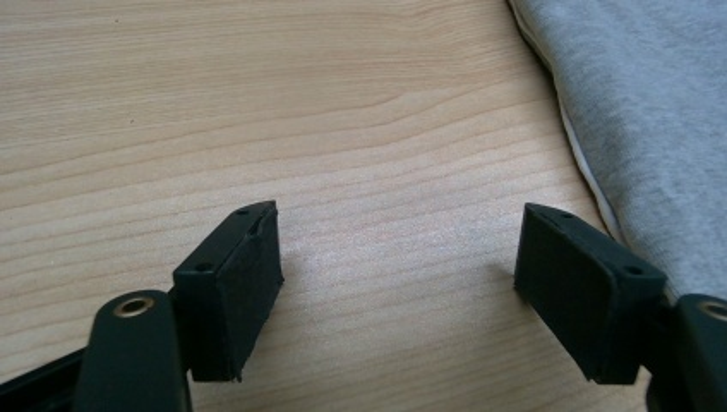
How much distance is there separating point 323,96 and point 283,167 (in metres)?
0.04

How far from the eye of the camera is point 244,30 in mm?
161

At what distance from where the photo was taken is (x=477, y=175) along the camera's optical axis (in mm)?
124

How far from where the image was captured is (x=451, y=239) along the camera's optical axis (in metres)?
0.11

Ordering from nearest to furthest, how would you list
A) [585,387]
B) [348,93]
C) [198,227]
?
1. [585,387]
2. [198,227]
3. [348,93]

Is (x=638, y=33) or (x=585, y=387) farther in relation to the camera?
(x=638, y=33)

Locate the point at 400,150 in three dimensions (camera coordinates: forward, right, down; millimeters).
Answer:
(129, 13, -19)

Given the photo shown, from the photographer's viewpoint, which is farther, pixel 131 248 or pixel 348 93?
pixel 348 93

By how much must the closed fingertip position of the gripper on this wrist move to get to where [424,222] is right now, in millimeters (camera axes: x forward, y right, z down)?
(2, 9, -3)

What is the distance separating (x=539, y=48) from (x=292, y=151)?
0.348 ft

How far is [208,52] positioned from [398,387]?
145 millimetres

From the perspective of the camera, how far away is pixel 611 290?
6.3 cm

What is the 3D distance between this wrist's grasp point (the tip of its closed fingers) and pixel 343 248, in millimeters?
16

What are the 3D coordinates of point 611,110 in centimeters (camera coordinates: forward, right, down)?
(12.1, 8.1, -3.1)

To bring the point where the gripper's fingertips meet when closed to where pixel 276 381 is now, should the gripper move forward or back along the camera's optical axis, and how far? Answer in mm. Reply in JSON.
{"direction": "back", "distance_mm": 20}

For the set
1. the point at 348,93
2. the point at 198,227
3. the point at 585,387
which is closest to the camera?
the point at 585,387

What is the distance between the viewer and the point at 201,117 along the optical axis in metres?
0.14

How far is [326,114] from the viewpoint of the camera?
137 mm

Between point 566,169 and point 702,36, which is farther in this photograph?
point 702,36

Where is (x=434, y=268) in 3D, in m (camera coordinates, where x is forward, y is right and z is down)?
(0.108, 0.021, 0.018)

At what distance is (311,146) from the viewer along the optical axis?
13.0 centimetres

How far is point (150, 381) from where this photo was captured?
0.05 m

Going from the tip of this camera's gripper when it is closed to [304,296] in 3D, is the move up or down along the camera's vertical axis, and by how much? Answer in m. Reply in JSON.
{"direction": "down", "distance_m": 0.018}

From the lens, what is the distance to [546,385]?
0.09 metres

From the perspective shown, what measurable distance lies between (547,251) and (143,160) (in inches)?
4.99

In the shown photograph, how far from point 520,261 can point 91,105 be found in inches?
6.21

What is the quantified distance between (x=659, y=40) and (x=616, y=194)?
0.08 metres
